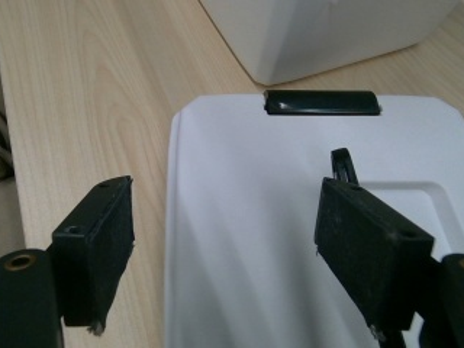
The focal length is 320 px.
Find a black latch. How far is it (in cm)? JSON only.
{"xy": [321, 103], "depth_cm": 18.1}
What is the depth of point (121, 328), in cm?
15.4
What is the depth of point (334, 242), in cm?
9.1
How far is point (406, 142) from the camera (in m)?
0.175
